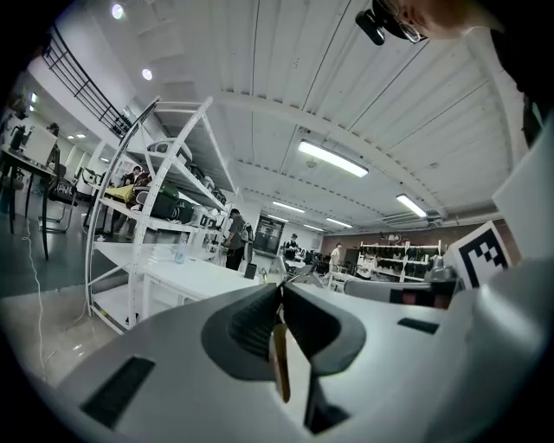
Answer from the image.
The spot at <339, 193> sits 337 cm from the camera.
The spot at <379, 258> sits 362 cm from the camera.
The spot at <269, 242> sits 488 cm from the camera.
